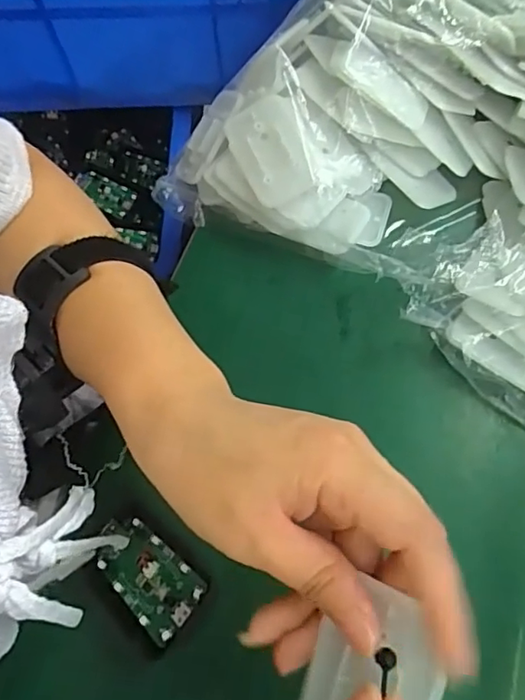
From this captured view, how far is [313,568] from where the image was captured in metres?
0.207

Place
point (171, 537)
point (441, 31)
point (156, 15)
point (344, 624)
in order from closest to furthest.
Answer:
point (344, 624) → point (171, 537) → point (441, 31) → point (156, 15)

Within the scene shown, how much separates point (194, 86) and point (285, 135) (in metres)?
0.245

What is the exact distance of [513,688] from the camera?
290mm

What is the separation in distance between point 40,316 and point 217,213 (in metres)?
0.146

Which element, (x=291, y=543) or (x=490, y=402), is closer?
(x=291, y=543)

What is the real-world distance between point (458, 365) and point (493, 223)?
82mm

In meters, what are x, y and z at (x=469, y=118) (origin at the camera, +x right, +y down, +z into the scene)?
(0.142, -0.159, 0.365)

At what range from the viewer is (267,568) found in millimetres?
211

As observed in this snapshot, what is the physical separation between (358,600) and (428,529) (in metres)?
0.037

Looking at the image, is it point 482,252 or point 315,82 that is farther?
point 315,82

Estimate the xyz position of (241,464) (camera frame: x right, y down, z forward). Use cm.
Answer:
(-0.7, 3.8, 20.1)

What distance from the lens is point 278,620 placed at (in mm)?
225

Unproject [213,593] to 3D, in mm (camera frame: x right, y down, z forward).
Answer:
(-23, 119, 299)

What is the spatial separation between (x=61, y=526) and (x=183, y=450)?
0.058 meters

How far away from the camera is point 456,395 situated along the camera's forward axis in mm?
332

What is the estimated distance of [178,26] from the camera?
47.0cm

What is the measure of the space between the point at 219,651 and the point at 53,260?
208 mm

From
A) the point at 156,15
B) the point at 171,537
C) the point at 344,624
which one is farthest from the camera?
the point at 156,15

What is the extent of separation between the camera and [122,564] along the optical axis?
0.981ft

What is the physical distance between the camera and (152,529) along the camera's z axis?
303 mm

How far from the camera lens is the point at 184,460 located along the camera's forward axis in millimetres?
212
